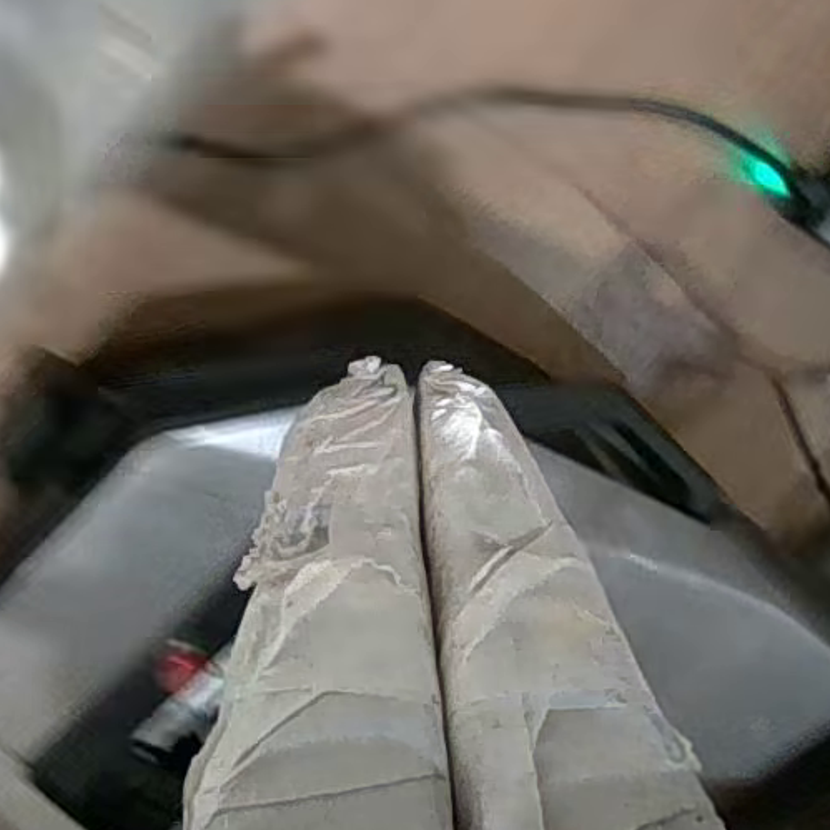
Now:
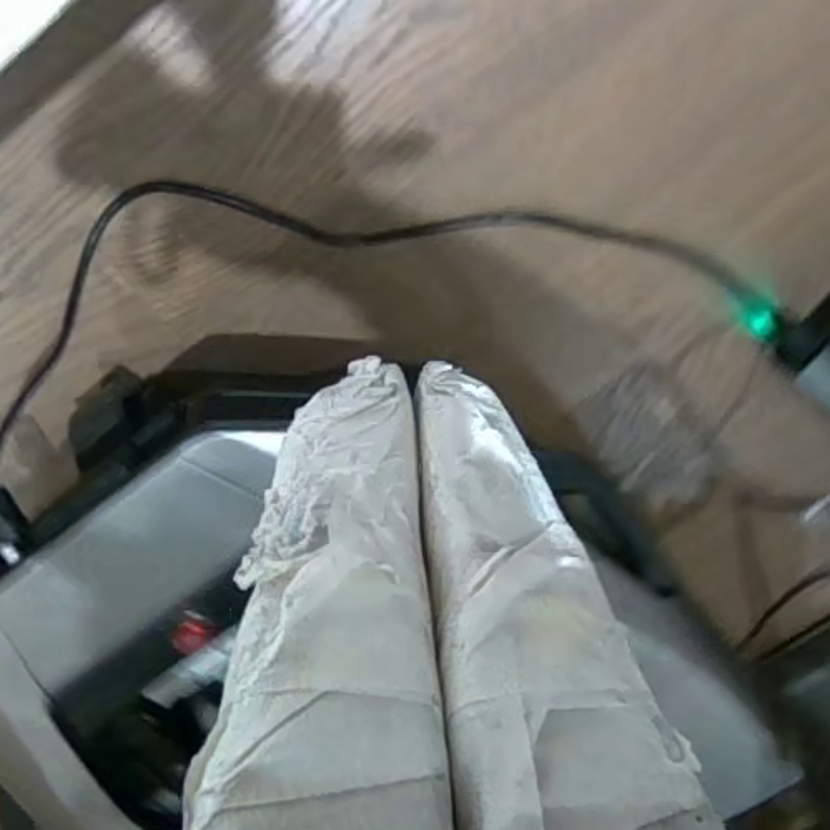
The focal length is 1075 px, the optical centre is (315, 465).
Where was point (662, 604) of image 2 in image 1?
[710, 525]
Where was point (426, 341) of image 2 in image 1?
[391, 261]
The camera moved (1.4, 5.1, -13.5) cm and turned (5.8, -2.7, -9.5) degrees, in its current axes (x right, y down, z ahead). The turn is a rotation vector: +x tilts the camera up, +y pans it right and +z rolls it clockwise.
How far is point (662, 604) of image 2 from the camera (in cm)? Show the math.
Match in image 1: (710, 525)
Lens distortion: small
With the camera's turn undone = (710, 525) rotated by (-5.8, 2.7, 9.5) degrees = (749, 708)
Shift in y = 708 - 604 = 104 px
Pixels from centre = 708 - 465 = 243 px
Depth = (focal length · move down - pixels from centre · move ahead) / shift = (1075 · 5.1 - 243 · (-13.5)) / 104 = (5482.5 - (-3280.5)) / 104 = 8763 / 104 = 84.3 cm
